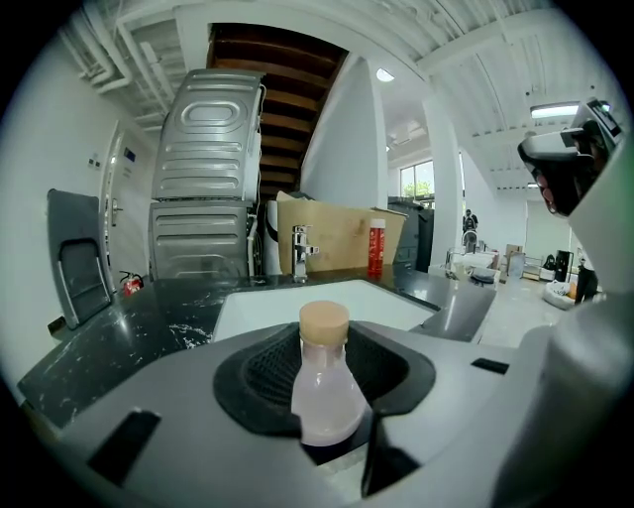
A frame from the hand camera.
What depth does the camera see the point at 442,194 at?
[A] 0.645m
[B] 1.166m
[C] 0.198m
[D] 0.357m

[B] 1.166m

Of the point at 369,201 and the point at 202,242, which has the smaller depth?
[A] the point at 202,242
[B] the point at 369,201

[A] the point at 202,242

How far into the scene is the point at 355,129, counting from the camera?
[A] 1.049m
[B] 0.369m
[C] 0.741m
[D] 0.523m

[A] 1.049m

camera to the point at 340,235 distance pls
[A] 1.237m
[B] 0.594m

[B] 0.594m

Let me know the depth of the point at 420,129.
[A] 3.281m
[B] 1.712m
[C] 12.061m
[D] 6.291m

[A] 3.281m

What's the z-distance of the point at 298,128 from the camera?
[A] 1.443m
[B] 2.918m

[A] 1.443m

